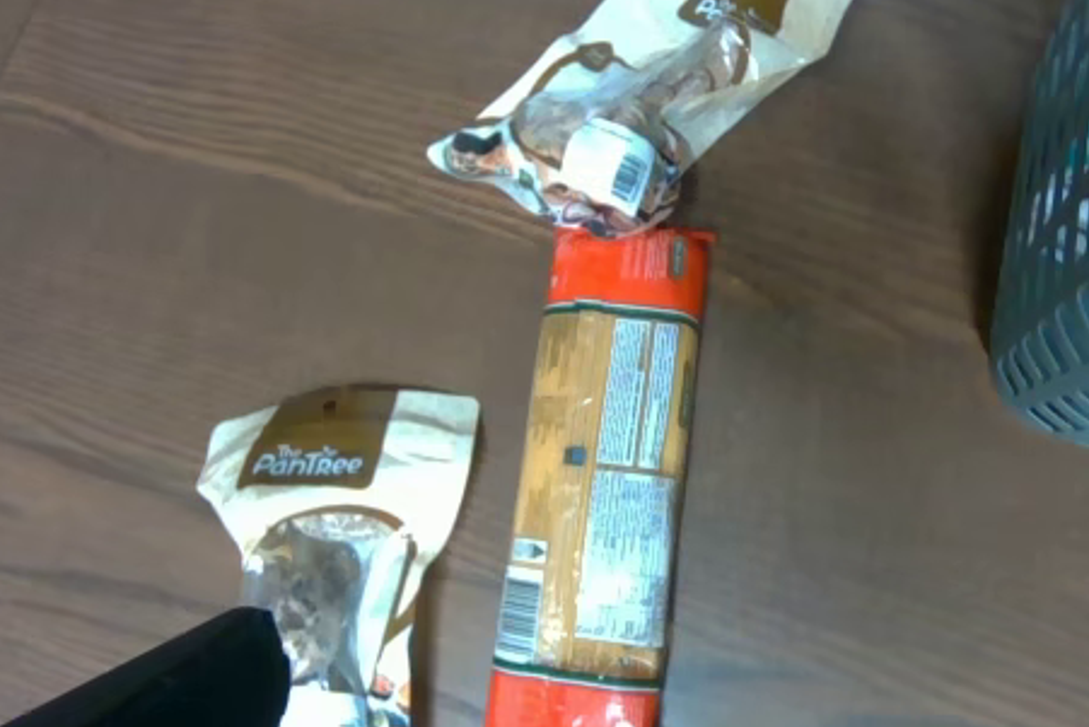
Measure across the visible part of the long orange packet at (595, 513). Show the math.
True size ≈ 7.9 cm
Edge pixels: (517, 504), (673, 522)
Apparent size = √((673 − 517)² + (522 − 504)²) = 157 px
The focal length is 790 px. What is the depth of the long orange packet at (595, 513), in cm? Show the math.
Distance from the camera = focal length × true size / apparent size = 790 × 7.9 / 157 = 39.8 cm
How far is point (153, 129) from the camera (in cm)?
48.5
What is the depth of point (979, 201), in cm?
44.1
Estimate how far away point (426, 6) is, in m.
0.491
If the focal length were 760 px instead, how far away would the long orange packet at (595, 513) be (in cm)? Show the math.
Distance from the camera = focal length × true size / apparent size = 760 × 7.9 / 157 = 38.2 cm
